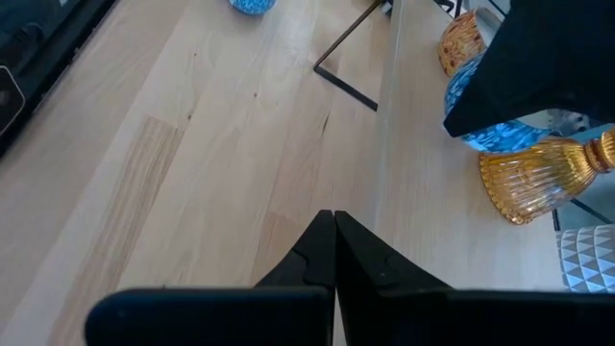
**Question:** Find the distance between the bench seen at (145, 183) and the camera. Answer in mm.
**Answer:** 244 mm

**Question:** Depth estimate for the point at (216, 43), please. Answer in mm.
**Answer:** 318 mm

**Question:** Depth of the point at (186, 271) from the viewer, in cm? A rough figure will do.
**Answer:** 24 cm

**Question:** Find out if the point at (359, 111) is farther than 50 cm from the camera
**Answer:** no

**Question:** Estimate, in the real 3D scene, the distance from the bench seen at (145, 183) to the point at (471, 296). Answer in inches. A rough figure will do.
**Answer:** 10 in

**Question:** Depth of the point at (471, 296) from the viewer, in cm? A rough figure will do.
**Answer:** 4 cm

